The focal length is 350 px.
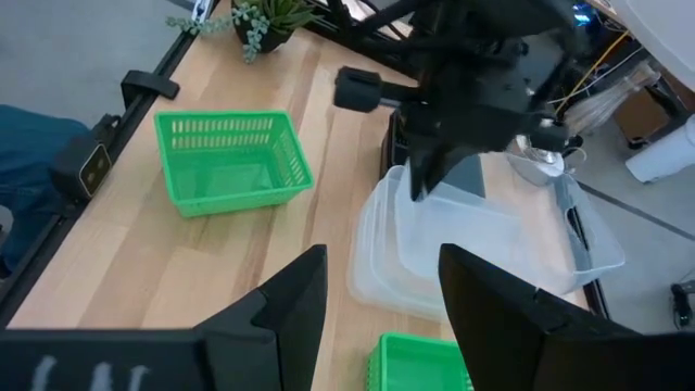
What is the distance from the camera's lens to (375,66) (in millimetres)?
672

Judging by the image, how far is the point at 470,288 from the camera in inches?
3.28

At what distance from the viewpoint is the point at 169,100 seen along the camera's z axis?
44.8cm

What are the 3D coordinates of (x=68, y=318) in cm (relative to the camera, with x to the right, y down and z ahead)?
(-23.8, 10.3, 29.6)

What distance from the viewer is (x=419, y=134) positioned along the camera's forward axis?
0.880ft

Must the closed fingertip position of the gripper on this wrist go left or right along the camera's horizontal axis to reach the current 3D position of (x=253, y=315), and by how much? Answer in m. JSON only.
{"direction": "left", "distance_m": 0.027}

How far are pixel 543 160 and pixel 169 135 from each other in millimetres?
647

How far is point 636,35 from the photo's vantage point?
17.79 inches

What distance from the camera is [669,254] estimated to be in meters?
2.558

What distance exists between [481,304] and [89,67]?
1.684 metres

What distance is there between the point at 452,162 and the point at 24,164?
52.6cm

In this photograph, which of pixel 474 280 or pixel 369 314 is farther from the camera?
pixel 369 314

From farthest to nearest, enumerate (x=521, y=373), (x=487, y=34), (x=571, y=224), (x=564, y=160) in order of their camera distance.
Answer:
1. (x=564, y=160)
2. (x=571, y=224)
3. (x=487, y=34)
4. (x=521, y=373)

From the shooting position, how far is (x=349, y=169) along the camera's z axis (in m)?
0.510

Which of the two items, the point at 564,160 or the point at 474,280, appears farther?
the point at 564,160

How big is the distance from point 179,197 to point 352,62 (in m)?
0.410

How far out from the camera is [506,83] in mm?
222

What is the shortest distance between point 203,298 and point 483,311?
1.079ft

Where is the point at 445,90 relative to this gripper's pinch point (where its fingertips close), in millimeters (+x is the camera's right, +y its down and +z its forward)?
(56, -92, 131)

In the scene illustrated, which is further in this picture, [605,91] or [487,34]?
[605,91]

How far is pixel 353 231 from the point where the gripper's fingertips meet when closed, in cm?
35.0

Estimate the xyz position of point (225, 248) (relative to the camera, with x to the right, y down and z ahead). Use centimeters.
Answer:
(-13.4, 5.4, 38.1)

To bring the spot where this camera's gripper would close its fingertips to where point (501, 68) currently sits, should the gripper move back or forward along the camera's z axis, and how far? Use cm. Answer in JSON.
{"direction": "forward", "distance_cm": 12.1}

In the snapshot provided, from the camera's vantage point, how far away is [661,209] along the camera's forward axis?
2.899 meters

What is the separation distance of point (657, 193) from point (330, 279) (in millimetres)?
3744

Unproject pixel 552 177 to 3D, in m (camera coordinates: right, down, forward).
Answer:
(0.397, -0.041, 0.682)

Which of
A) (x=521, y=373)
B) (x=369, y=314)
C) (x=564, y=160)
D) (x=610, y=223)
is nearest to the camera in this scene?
(x=521, y=373)
